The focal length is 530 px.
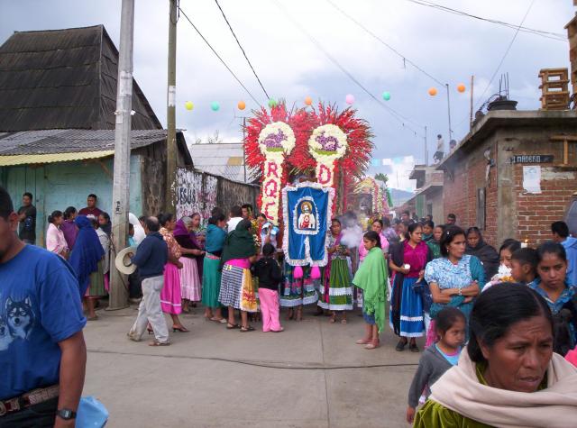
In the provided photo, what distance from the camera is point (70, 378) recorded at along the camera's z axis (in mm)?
2271

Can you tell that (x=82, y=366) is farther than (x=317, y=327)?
No

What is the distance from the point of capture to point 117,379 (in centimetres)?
580

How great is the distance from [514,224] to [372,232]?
14.0 feet

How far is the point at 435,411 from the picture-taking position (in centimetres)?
180

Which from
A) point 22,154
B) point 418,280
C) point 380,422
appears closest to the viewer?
point 380,422

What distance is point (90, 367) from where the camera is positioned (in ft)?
20.5

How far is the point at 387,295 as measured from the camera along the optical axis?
780cm

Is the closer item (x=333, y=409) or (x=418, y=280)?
(x=333, y=409)

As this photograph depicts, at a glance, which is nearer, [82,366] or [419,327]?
[82,366]

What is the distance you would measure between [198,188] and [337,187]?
5.74 metres

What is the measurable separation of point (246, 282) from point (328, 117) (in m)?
4.08

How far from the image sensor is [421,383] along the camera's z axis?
12.4 ft

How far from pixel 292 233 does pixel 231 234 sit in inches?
54.5

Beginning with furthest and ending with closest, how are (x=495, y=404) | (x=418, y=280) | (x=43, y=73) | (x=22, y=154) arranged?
(x=43, y=73), (x=22, y=154), (x=418, y=280), (x=495, y=404)

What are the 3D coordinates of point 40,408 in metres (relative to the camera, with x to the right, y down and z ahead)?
(-1.06, 0.83, 2.25)

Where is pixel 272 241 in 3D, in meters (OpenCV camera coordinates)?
(-0.29, 0.52, 9.78)

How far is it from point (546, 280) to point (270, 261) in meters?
5.08

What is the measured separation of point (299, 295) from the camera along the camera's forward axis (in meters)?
9.63

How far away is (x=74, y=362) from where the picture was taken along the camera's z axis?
2.29 m

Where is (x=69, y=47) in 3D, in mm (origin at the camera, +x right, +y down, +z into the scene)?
(-8014, -6114, 19359)

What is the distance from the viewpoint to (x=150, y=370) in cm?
615

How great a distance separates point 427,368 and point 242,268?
16.7 feet
